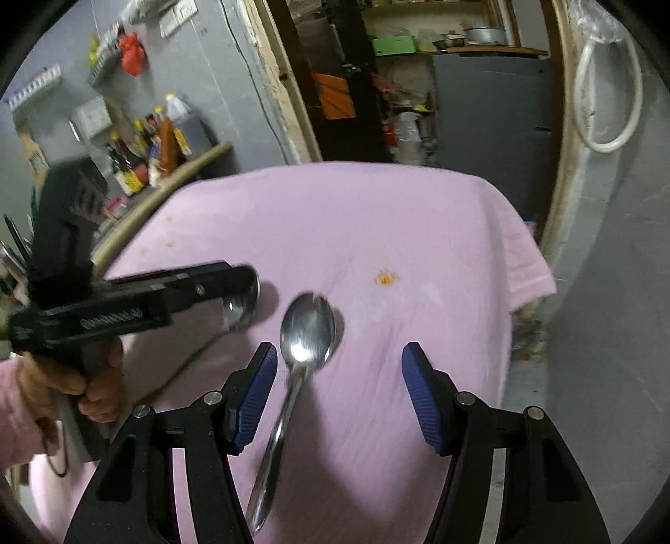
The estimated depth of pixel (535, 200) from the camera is 753 mm.
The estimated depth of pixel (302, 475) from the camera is 92 mm.
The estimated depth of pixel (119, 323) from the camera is 79 mm.
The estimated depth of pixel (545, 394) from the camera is 584 mm.
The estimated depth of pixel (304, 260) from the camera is 185 mm.
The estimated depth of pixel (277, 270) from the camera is 186 mm.
